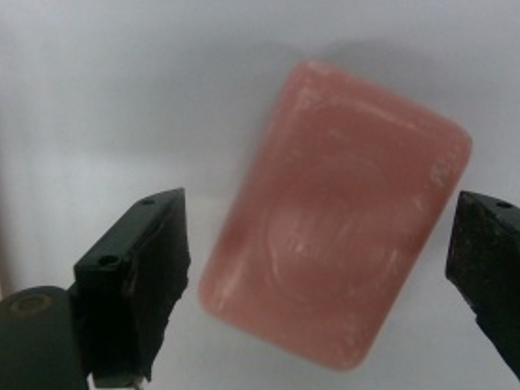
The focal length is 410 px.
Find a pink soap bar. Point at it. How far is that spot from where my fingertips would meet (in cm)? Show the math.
Where the fingertips would meet: pixel (309, 224), depth ≈ 11.2 cm
Pink soap bar: pixel (360, 163), depth ≈ 10.6 cm
Ahead = object depth - fingertip depth = 10.6 - 11.2 = -0.6 cm
Right of the fingertips ≈ 1.2 cm
Down from the fingertips ≈ -1.6 cm
Total distance = √(ahead² + right² + down²) = √((-0.6)² + 1.2² + (-1.6)²) = 2.1 cm
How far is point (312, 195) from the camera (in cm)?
10.8
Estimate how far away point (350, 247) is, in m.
0.110
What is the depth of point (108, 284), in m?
0.067
